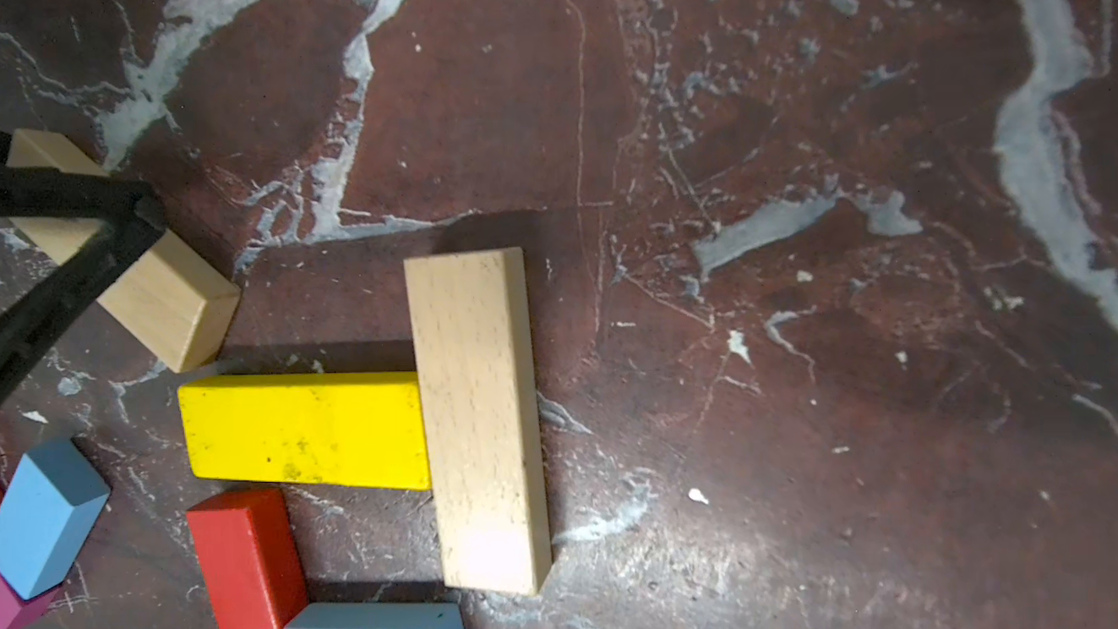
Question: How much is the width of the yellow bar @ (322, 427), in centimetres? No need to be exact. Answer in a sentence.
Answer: The width across the yellow bar @ (322, 427) works out to 3 cm.

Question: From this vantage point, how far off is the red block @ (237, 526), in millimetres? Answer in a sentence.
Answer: The range from the camera to the red block @ (237, 526) is 189 mm.

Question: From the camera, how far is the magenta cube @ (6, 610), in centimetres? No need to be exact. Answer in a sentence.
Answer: Seen from the camera, the magenta cube @ (6, 610) lies at a depth of 24 cm.

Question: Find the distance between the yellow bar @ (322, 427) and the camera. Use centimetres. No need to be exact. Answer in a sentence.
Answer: Measured from the camera, the yellow bar @ (322, 427) is 17 cm away.

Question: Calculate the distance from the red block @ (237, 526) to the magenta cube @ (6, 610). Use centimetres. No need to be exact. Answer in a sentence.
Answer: The Euclidean distance from the red block @ (237, 526) to the magenta cube @ (6, 610) measures 15 cm.

